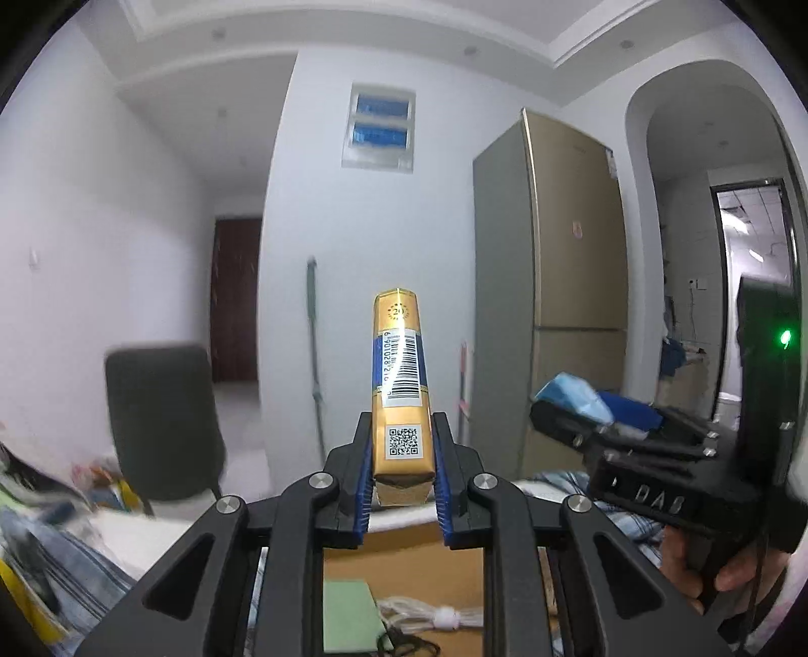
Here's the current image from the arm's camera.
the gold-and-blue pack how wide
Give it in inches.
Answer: 0.8
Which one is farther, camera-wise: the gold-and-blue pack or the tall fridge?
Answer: tall fridge
